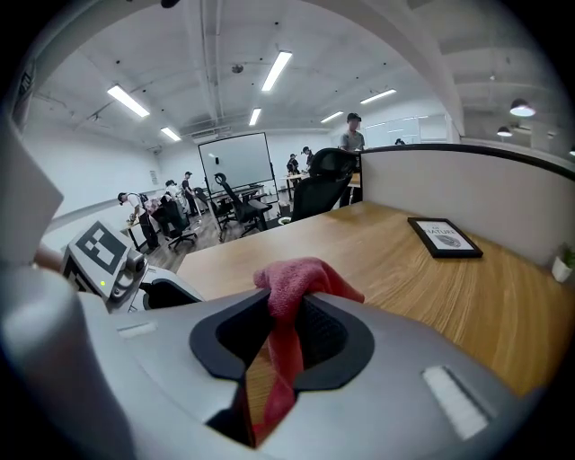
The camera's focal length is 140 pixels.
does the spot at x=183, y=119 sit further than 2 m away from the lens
yes

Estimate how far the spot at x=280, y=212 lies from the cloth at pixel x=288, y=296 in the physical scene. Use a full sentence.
Taking depth into account, the cloth at pixel x=288, y=296 and the spot at x=280, y=212 are 2.56 m apart.

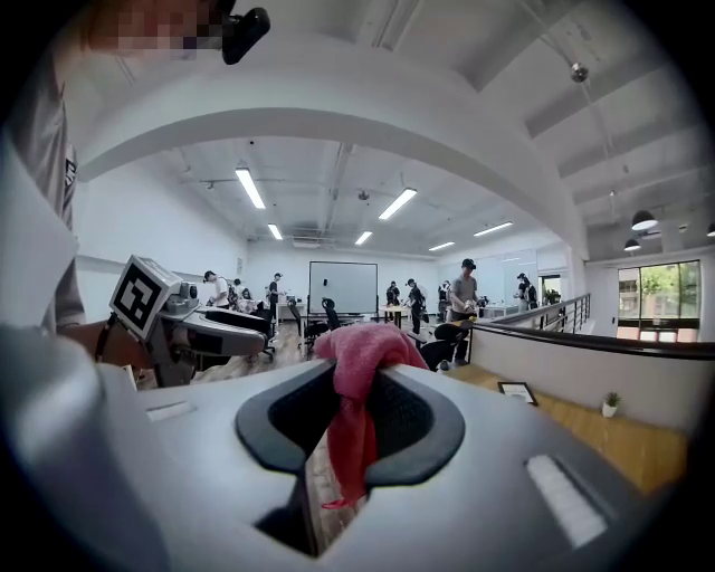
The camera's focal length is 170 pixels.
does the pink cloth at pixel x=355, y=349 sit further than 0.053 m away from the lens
yes

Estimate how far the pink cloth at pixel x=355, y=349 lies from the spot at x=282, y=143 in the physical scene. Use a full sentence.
Taking depth into account, the spot at x=282, y=143 and the pink cloth at pixel x=355, y=349 are 3.28 m apart.

